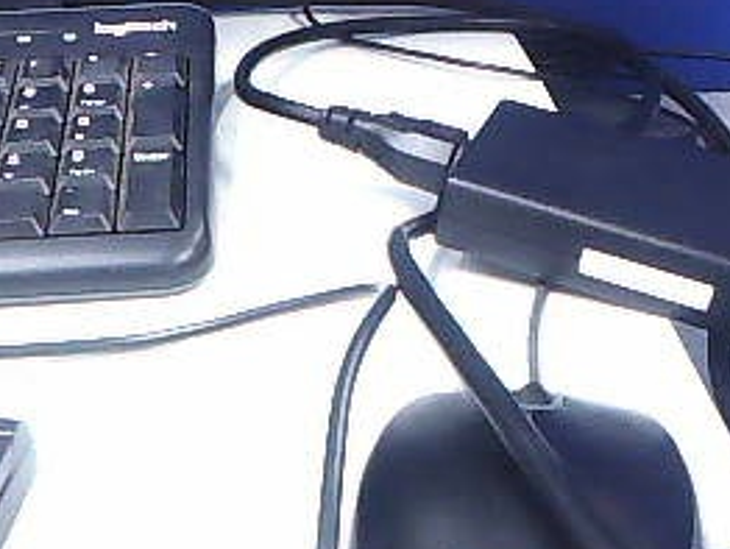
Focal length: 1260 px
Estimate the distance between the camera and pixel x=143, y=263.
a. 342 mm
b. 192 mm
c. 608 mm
a. 342 mm

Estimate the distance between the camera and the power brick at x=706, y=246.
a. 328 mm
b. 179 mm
a. 328 mm

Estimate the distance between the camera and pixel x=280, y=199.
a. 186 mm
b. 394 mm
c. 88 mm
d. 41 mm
b. 394 mm

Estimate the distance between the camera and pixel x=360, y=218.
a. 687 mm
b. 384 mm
b. 384 mm

